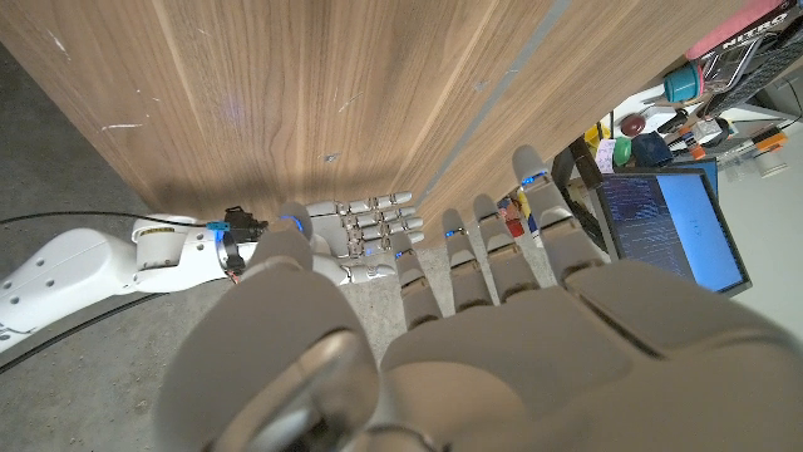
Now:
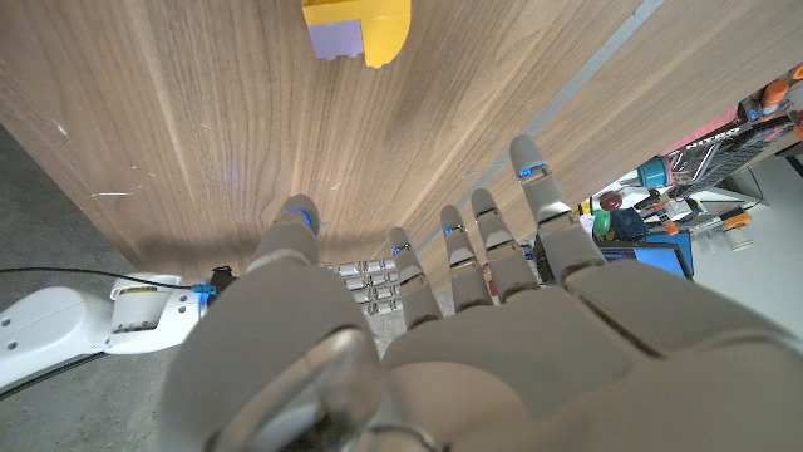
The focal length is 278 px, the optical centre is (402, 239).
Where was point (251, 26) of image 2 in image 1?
out of view
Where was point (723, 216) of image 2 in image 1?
[756, 139]
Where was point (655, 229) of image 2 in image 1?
[680, 158]
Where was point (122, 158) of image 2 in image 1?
[125, 80]
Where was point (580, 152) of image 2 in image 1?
[604, 49]
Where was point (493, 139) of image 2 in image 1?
[509, 36]
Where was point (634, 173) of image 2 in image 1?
[659, 89]
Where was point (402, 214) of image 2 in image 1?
[413, 140]
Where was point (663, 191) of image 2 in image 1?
[691, 110]
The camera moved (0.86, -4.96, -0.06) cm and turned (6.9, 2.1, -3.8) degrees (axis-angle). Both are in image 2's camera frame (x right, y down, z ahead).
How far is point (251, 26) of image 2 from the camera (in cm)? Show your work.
Match in image 1: out of view, so can't triangulate
Depth by eye ≈ 18.9 cm
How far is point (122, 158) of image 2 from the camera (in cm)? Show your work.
Match in image 1: (125, 80)
Lens distortion: small, but non-square pixels can throw off triangulation
Depth by eye ≈ 26.1 cm
